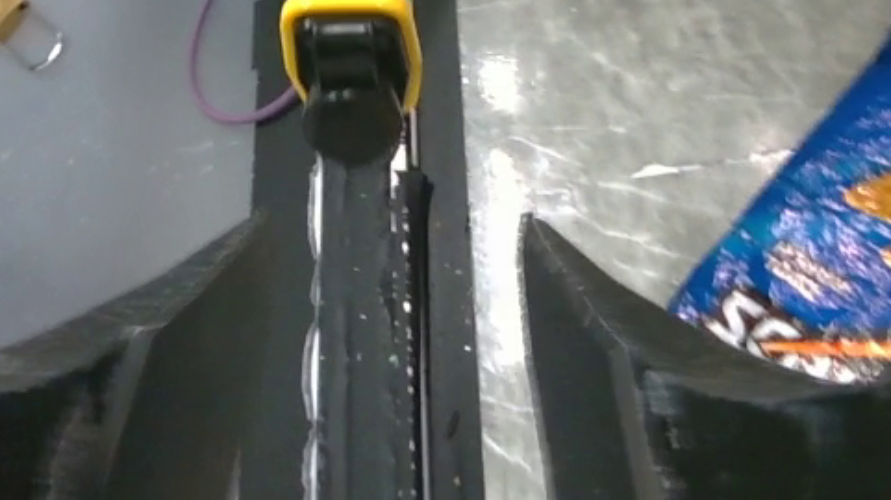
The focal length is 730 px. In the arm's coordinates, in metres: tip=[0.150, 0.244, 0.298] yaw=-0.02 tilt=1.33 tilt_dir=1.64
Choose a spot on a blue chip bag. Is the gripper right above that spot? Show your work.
Blue chip bag: pixel (856, 275)
Spot straight below the gripper: (599, 390)
Gap right in the image ≈ 0.129 m
Gap up in the image ≈ 0.044 m
Image right, in the arm's axes = (cos(yaw), sin(yaw)) = (cos(-0.02), sin(-0.02)) = (1.000, -0.020)
Image up, in the arm's axes = (-sin(yaw), cos(yaw)) = (0.020, 1.000)
Move = gap right · image right + gap up · image up = 0.129 · (1.000, -0.020) + 0.044 · (0.020, 1.000) = (0.130, 0.041) m
Goal = tip + move = (0.150, 0.244) + (0.130, 0.041) = (0.280, 0.285) m
Distance to move = √(0.130² + 0.041²) = 0.136 m
Lined up (within 0.02 m)? 0.136 ≥ 0.02, so no
